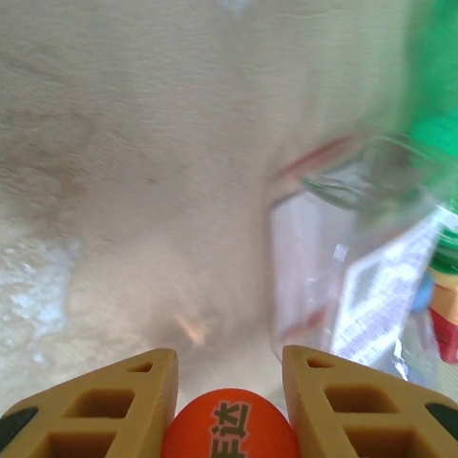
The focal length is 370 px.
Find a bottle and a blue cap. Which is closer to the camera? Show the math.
Bottle: at (354, 215), depth ~ 11.8 cm
Blue cap: at (424, 295), depth ~ 20.4 cm
Depths: 11.8 < 20.4
Closer to the camera: bottle
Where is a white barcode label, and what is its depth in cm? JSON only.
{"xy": [382, 281], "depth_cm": 14.0}
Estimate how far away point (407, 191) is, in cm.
12.8
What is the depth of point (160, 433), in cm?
7.0
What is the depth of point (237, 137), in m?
0.118
